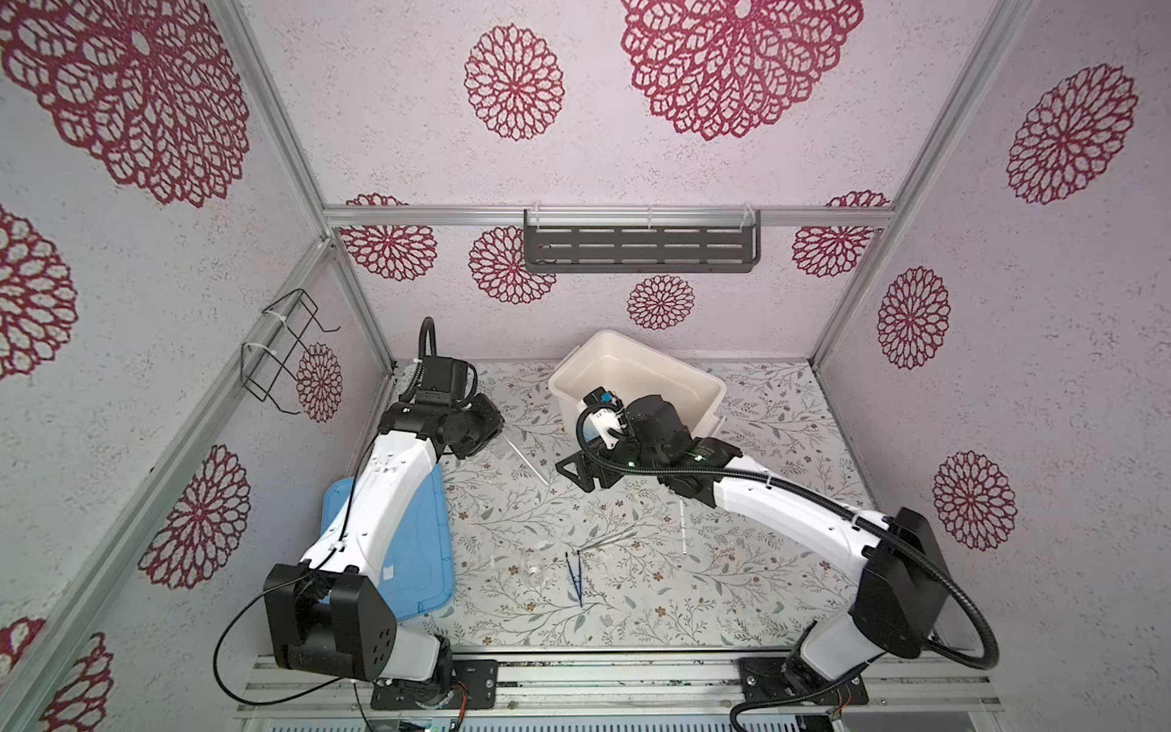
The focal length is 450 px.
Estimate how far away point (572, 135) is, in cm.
84.5
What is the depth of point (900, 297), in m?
0.97
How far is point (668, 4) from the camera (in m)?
0.70
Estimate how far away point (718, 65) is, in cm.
76.5
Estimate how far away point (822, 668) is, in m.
0.62
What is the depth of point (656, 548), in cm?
90.9
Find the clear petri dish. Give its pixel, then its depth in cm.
(533, 571), 87.8 cm
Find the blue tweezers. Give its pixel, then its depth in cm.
(577, 577), 86.7 cm
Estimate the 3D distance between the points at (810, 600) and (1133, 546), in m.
0.43
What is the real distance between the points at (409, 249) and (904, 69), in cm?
99.4
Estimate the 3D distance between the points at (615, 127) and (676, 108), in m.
0.11
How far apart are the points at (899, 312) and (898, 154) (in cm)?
31.0
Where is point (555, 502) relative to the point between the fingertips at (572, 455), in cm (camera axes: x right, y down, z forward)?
-4.1, 12.2, 19.0
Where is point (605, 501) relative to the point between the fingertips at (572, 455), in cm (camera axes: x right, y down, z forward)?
6.6, 11.8, 18.8
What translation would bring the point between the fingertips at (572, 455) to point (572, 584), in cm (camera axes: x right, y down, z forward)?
-0.1, 25.2, 7.3
